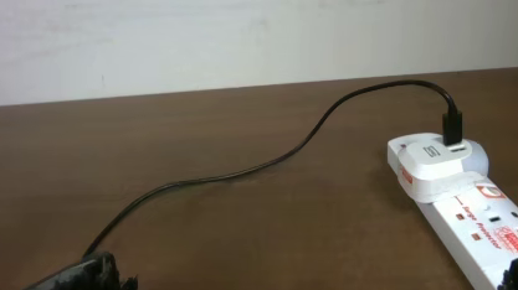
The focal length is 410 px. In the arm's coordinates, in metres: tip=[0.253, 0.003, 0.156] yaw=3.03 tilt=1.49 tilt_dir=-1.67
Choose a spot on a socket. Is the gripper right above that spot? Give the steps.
Socket: at (486, 221)
Going straight down, the gripper lands: below the image
Error right in the image ≈ 0.113 m
Error up in the image ≈ 0.164 m
Image right, in the arm's axes = (cos(yaw), sin(yaw)) = (cos(3.03), sin(3.03)) = (-0.994, 0.111)
Image up, in the arm's axes = (-sin(yaw), cos(yaw)) = (-0.111, -0.994)
Move = error right * image right + error up * image up = 0.113 * (-0.994, 0.111) + 0.164 * (-0.111, -0.994) = (-0.131, -0.150) m
Goal = tip + move = (0.253, 0.003) + (-0.131, -0.150) = (0.122, -0.147) m
Distance to move = sqrt((-0.131)^2 + (-0.150)^2) = 0.199 m
Lined up (within 0.02 m)? 0.199 >= 0.02, so no
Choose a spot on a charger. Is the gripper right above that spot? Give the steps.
Charger: at (429, 158)
Going straight down, the gripper lands: below the image
Error right in the image ≈ 0.080 m
Error up in the image ≈ 0.206 m
Image right, in the arm's axes = (cos(yaw), sin(yaw)) = (cos(3.03), sin(3.03)) = (-0.994, 0.111)
Image up, in the arm's axes = (-sin(yaw), cos(yaw)) = (-0.111, -0.994)
Move = error right * image right + error up * image up = 0.080 * (-0.994, 0.111) + 0.206 * (-0.111, -0.994) = (-0.102, -0.196) m
Goal = tip + move = (0.253, 0.003) + (-0.102, -0.196) = (0.151, -0.193) m
Distance to move = sqrt((-0.102)^2 + (-0.196)^2) = 0.221 m
Lined up (within 0.02 m)? 0.221 >= 0.02, so no
